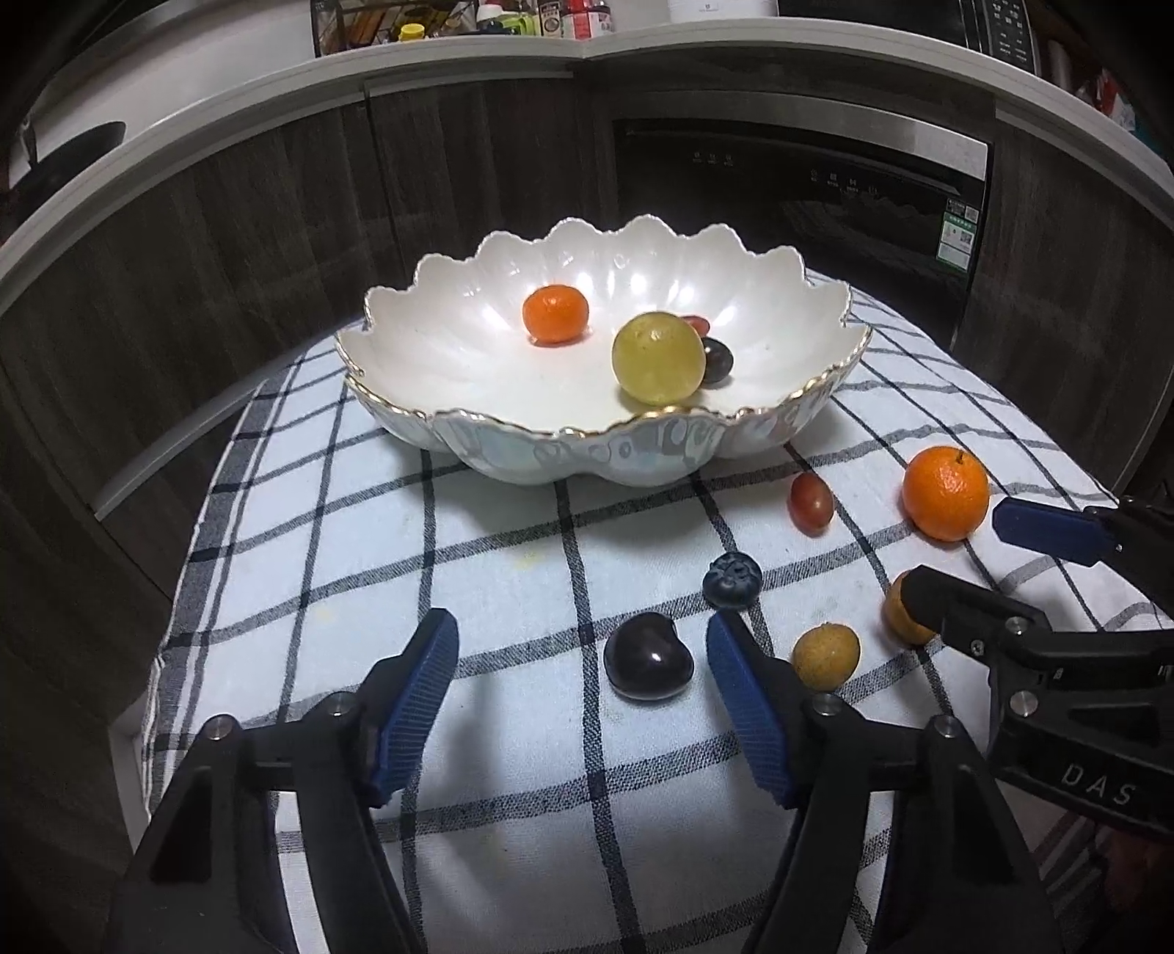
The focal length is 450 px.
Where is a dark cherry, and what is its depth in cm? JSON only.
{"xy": [646, 657], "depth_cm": 12.4}
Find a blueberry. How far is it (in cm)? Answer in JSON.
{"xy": [731, 584], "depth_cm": 14.8}
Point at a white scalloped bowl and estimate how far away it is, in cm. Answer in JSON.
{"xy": [442, 359], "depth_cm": 26.8}
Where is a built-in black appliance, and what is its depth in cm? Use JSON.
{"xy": [878, 197], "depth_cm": 36.3}
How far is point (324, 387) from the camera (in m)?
0.29
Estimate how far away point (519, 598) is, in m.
0.17
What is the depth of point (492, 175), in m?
0.55
